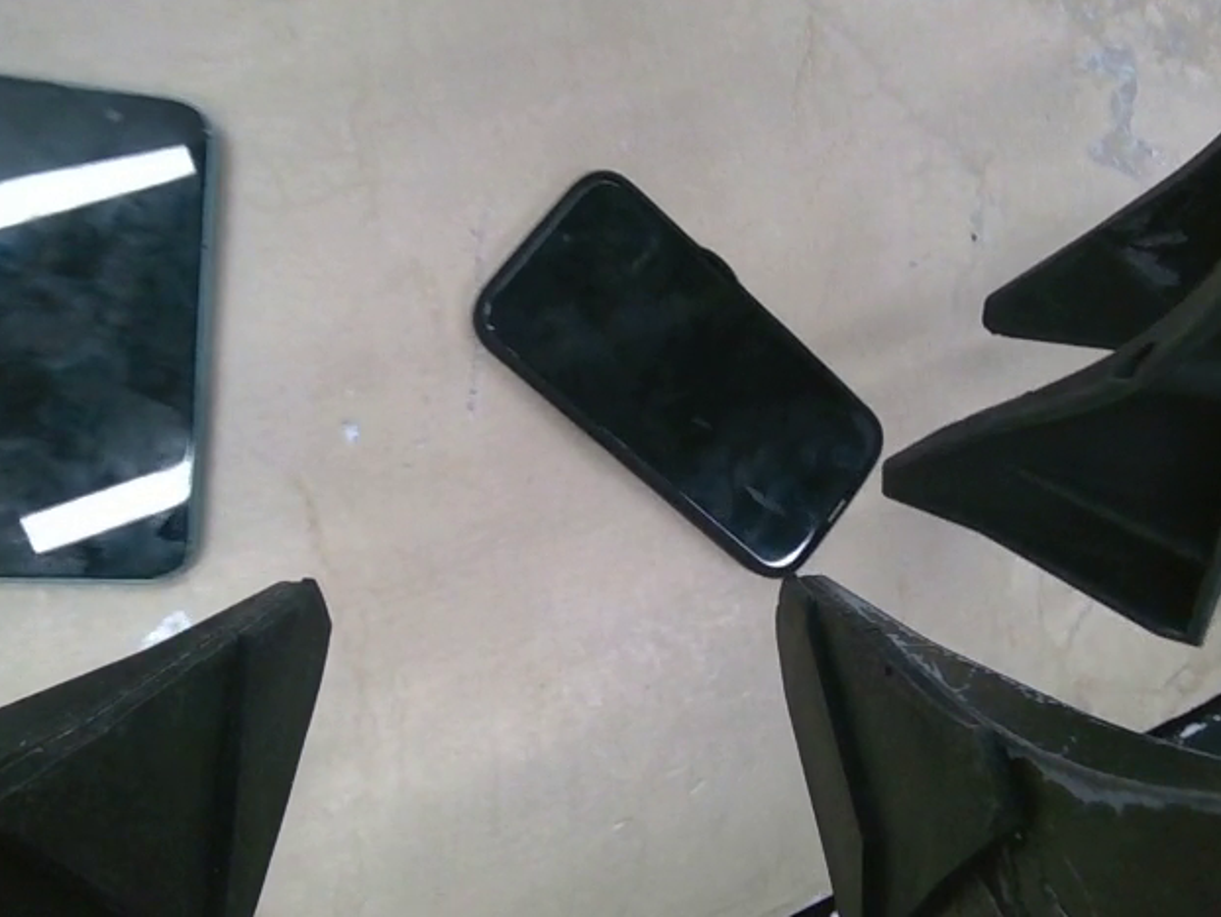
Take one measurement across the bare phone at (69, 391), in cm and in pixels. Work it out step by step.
Physical size ~ 14.4 cm
Edge pixels: (60, 576), (85, 88)
Size in pixels = sqrt((85 - 60)**2 + (576 - 88)**2) = 489 px
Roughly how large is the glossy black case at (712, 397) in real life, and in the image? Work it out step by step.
Physical size ~ 15.0 cm
Edge pixels: (526, 238), (843, 508)
Size in pixels = sqrt((843 - 526)**2 + (508 - 238)**2) = 416 px
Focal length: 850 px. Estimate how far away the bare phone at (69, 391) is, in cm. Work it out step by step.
Distance = focal length * physical size / size in pixels = 850 * 14.4 / 489 = 25.0 cm
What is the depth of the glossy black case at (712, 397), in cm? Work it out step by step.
Distance = focal length * physical size / size in pixels = 850 * 15.0 / 416 = 30.6 cm
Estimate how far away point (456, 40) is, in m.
0.284
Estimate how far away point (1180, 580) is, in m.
0.180
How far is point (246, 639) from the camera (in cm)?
11.4
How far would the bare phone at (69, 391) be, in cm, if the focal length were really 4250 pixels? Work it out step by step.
Distance = focal length * physical size / size in pixels = 4250 * 14.4 / 489 = 125.2 cm
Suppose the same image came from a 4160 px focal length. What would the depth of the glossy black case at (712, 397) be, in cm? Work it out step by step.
Distance = focal length * physical size / size in pixels = 4160 * 15.0 / 416 = 150.0 cm
